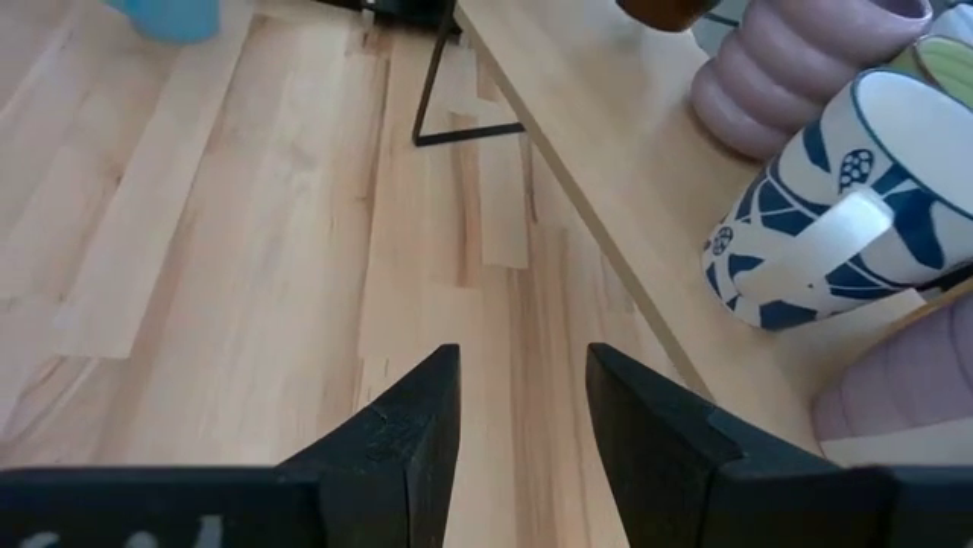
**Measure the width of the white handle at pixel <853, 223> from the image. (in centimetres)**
about 1.8 cm

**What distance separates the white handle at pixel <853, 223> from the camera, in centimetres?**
about 17.3 cm

